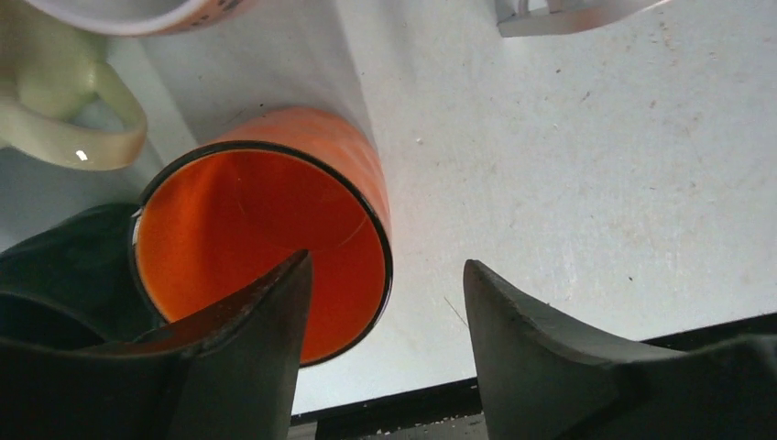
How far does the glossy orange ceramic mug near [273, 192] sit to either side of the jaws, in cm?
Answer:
6.1 centimeters left
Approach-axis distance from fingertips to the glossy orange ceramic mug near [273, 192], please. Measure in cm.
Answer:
6.4 centimeters
